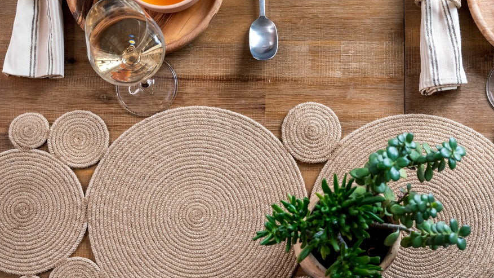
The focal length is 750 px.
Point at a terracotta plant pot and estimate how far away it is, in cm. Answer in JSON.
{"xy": [321, 269], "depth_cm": 85.2}
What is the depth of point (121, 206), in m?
0.99
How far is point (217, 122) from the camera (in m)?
1.00
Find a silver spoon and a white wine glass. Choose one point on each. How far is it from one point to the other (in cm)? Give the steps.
Silver spoon: pixel (262, 23), depth: about 99.9 cm
White wine glass: pixel (130, 54), depth: about 94.6 cm
Offset across the image: about 17.5 cm
Depth offset = 99.9 - 94.6 = 5.3 cm
Total distance = sqrt(offset across the image^2 + depth offset^2) = sqrt(17.5^2 + 5.3^2) = 18.3 cm
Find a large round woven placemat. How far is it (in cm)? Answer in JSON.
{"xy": [463, 199], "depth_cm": 98.1}
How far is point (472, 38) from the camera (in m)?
1.01
